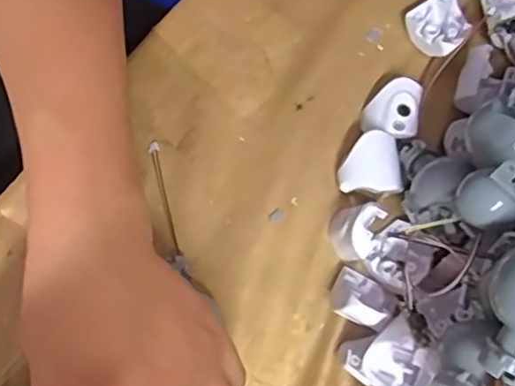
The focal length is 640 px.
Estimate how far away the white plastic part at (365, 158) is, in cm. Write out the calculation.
Opposite edges: (337, 171), (401, 171)
Actual size ≈ 3.3 cm
Size in the image = 401 − 337 = 64 px
Distance from the camera = focal length × actual size ÷ size in the image = 640 × 3.3 ÷ 64 = 33.0 cm
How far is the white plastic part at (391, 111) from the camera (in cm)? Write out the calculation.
Opposite edges: (360, 114), (418, 113)
Actual size ≈ 3.1 cm
Size in the image = √((418 − 360)² + (114 − 113)²) = 58 px
Distance from the camera = focal length × actual size ÷ size in the image = 640 × 3.1 ÷ 58 = 34.2 cm
